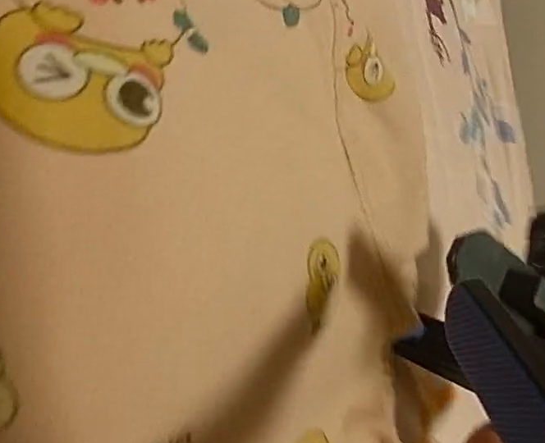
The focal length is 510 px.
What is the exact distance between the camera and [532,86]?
99.0cm

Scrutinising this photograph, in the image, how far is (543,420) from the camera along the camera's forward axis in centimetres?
7.5

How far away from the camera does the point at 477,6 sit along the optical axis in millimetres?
577

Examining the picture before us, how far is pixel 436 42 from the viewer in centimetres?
43.5

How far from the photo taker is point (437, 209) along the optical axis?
354 millimetres

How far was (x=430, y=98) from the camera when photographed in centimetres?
39.5
